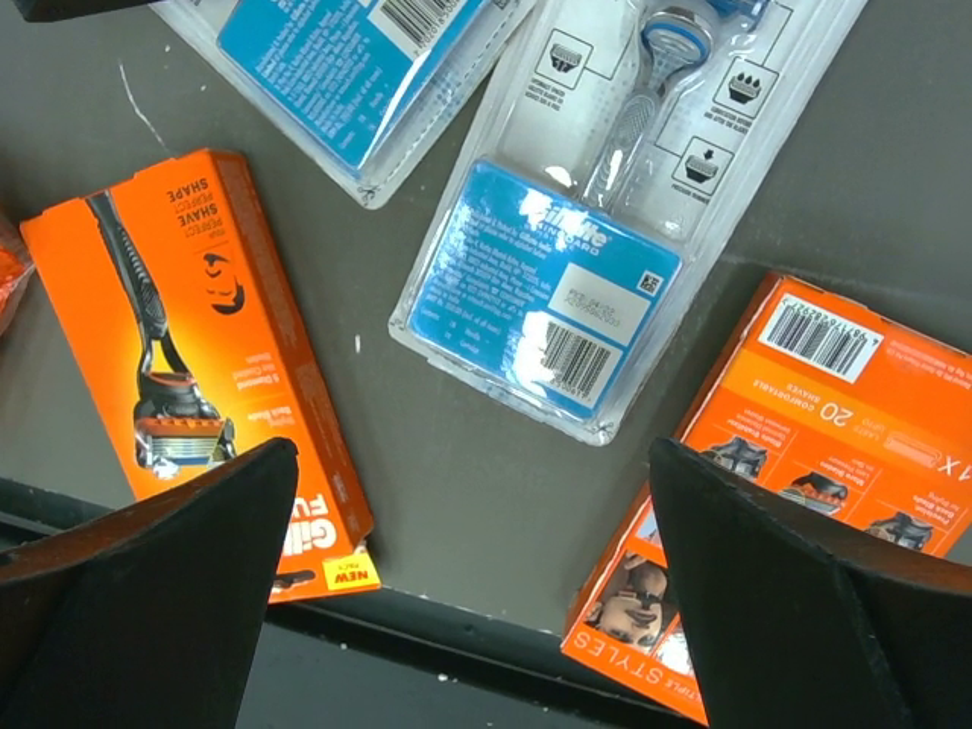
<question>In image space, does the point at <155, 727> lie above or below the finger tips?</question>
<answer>below</answer>
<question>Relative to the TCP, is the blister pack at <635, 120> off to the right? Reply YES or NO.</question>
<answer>YES</answer>
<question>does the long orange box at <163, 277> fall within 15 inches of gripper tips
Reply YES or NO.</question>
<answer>YES</answer>
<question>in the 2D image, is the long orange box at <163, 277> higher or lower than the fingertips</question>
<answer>higher</answer>
